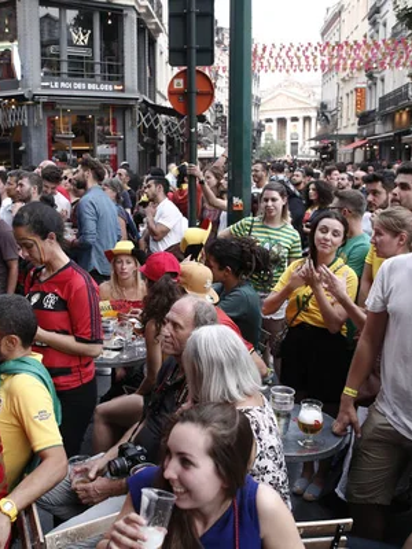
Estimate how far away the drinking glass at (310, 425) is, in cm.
311.5
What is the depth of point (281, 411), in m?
3.121
